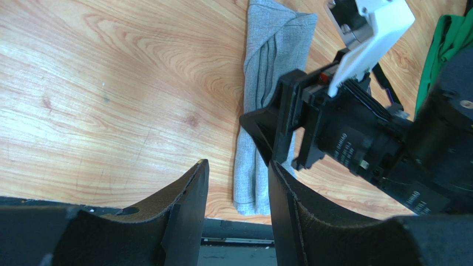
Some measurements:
Input: which way to nudge the arm for the cloth near 281,28, left or right
Output: right
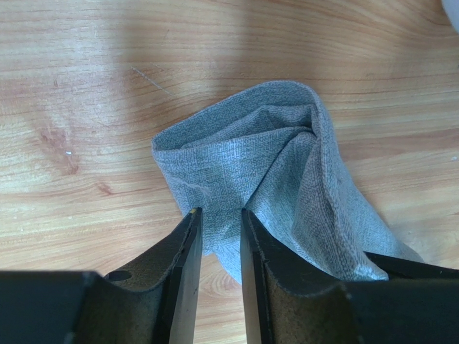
Input: which way to nudge the arm for the grey napkin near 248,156, left or right
Output: right
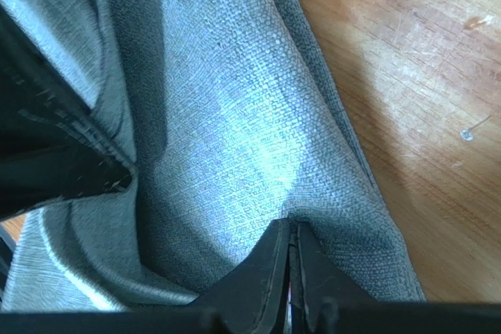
Input: which way to nudge the arm for the cloth near 158,10, left or right
Output: left
